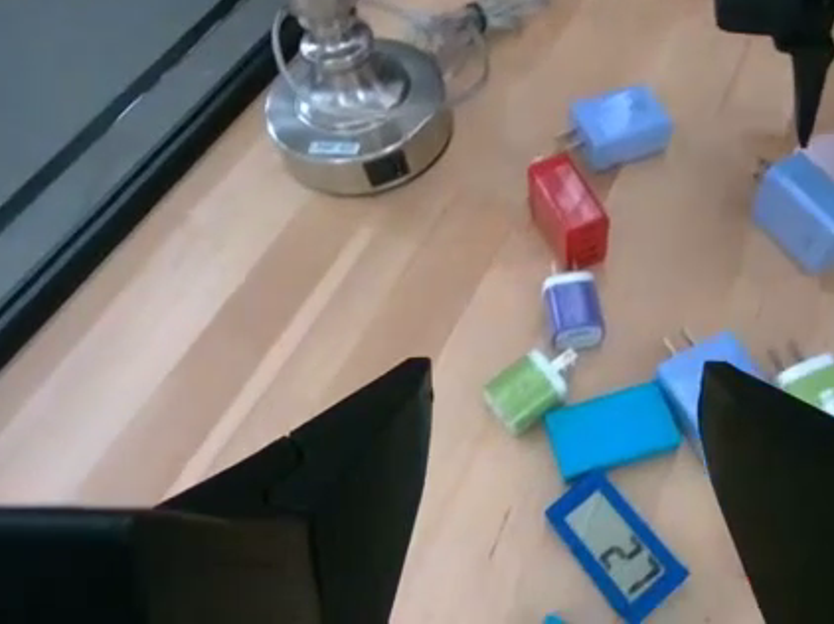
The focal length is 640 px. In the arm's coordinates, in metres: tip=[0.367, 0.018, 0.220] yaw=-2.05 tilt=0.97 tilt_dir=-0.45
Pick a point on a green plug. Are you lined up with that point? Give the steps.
Green plug: at (528, 390)
Spot straight below the gripper: (549, 603)
Gap right in the picture: about -0.007 m
Gap up in the picture: about 0.093 m
Picture right, in the arm's axes = (cos(yaw), sin(yaw)) = (cos(-2.05), sin(-2.05)) = (-0.461, -0.887)
Picture up, in the arm's axes = (-sin(yaw), cos(yaw)) = (0.887, -0.461)
Move = gap right * picture right + gap up * picture up = -0.007 * (-0.461, -0.887) + 0.093 * (0.887, -0.461) = (0.086, -0.037) m
Target = tip + move = (0.367, 0.018) + (0.086, -0.037) = (0.453, -0.019) m
Distance to move = sqrt(0.086^2 + (-0.037)^2) = 0.094 m
Lined up (within 0.02 m)? 0.094 >= 0.02, so no
